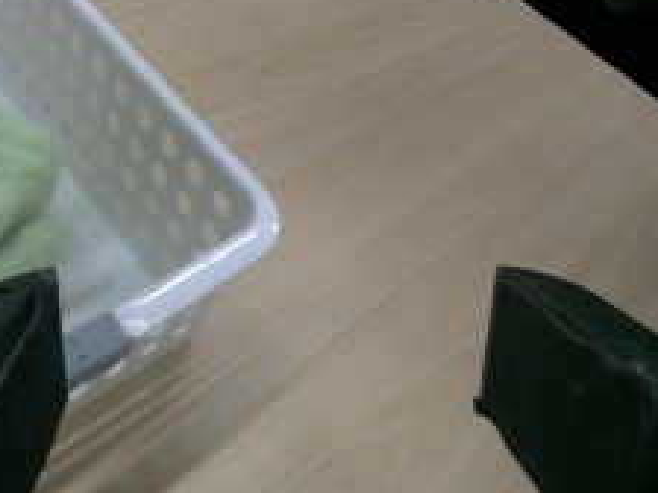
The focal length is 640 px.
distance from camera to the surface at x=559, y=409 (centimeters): 8.5
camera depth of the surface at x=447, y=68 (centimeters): 44.8
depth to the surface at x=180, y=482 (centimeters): 21.8
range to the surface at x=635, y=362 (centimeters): 7.4
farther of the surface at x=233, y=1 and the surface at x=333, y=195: surface at x=233, y=1
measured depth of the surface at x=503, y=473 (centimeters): 27.3
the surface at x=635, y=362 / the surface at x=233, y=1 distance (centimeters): 38.6
